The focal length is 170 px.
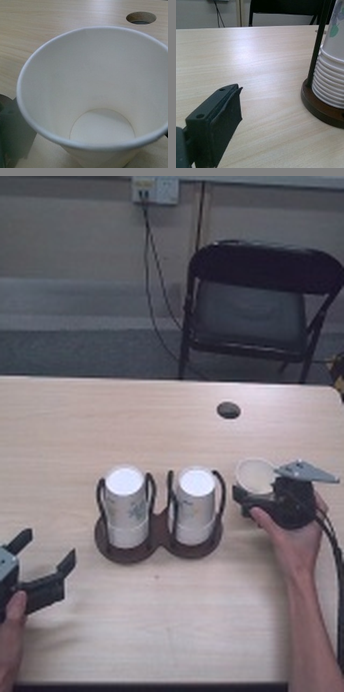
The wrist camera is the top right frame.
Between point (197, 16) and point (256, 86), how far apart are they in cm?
134.1

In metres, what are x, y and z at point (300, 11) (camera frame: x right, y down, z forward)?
(0.258, -0.455, 1.010)

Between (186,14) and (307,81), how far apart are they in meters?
1.392

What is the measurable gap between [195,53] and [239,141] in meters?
0.223

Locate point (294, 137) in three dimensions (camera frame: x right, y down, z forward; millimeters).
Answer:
(34, 53, 159)

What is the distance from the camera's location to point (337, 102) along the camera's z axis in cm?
17.2

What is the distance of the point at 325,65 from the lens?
0.169m

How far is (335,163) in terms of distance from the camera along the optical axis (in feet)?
0.442

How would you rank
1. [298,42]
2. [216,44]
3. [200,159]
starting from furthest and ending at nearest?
1. [298,42]
2. [216,44]
3. [200,159]

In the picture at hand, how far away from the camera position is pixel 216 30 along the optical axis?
0.449 metres

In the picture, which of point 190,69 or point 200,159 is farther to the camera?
point 190,69

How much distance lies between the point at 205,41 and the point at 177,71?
13.2 centimetres

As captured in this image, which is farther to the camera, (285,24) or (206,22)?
(285,24)

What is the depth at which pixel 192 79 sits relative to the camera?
24.8 cm

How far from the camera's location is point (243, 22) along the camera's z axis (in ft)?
4.955

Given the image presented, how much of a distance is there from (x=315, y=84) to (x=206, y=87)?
14.2 centimetres

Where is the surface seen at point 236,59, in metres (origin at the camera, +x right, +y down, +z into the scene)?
(-0.040, -0.043, 0.306)

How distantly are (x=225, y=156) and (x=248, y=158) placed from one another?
2.0 centimetres

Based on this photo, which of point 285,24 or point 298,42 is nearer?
point 298,42

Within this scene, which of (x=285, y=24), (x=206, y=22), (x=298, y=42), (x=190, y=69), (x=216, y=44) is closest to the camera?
(x=190, y=69)

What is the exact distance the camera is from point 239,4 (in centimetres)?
142.0

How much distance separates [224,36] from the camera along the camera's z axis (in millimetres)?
417

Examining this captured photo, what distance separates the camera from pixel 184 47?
347 millimetres
